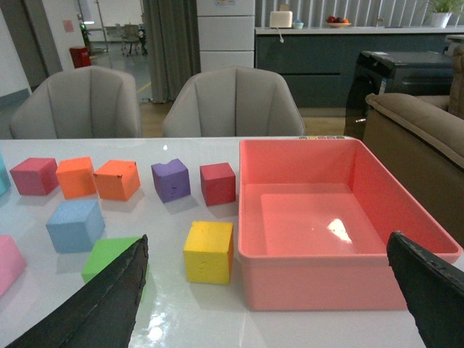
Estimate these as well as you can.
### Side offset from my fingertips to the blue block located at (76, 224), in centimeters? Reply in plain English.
Relative to the jaws, the side-to-side position of the blue block located at (76, 224) is 24.6 centimeters left.

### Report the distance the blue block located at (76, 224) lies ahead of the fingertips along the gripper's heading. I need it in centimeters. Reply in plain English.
For the fingertips to be even with the blue block located at (76, 224), the arm must advance 26.5 centimeters.

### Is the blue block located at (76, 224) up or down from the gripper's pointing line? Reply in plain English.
In gripper coordinates, the vertical direction toward the blue block located at (76, 224) is down.

